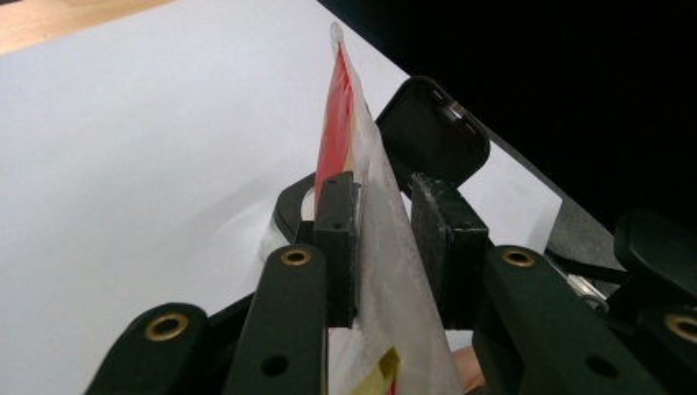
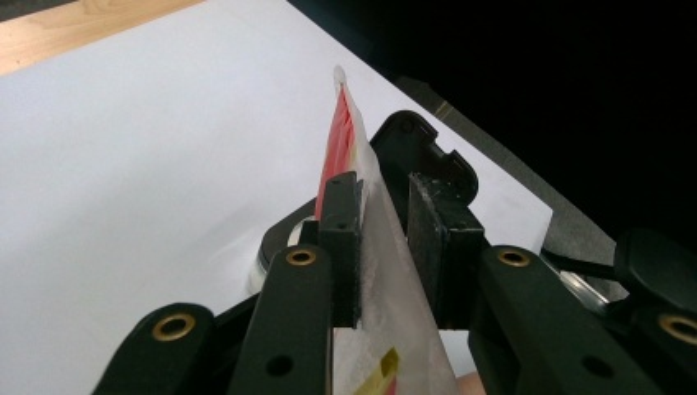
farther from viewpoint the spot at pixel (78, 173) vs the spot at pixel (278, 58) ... The spot at pixel (278, 58)
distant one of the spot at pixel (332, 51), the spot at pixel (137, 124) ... The spot at pixel (332, 51)
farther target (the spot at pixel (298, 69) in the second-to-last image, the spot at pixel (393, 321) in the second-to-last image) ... The spot at pixel (298, 69) in the second-to-last image
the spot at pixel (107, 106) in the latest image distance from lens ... 32.1 centimetres
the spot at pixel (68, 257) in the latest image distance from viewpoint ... 25.3 centimetres
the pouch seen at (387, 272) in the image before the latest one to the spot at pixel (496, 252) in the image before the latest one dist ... 2.4 centimetres
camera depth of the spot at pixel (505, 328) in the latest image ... 6.3 centimetres
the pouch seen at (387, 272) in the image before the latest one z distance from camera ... 8.1 centimetres
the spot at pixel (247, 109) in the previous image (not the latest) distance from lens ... 36.3 centimetres
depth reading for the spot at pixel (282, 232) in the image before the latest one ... 23.5 centimetres
